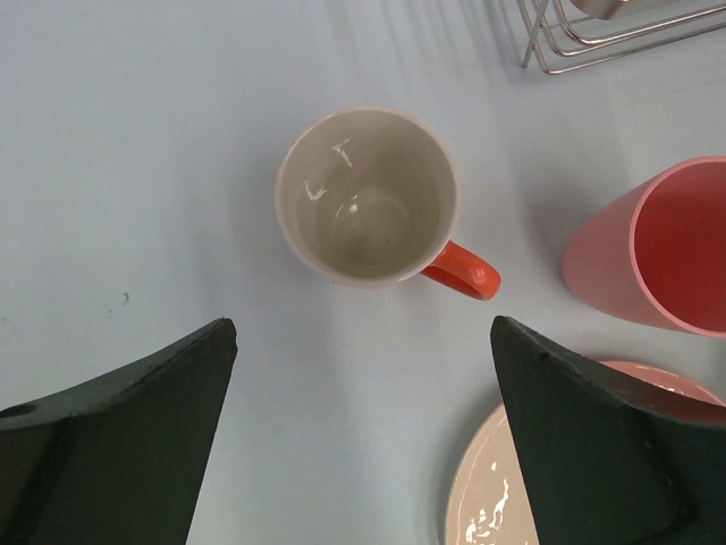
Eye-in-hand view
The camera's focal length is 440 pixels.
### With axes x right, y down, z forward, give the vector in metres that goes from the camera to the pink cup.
(0.178, -0.012, 0.263)

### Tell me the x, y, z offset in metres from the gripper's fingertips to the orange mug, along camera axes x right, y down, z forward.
(0.003, -0.069, 0.140)

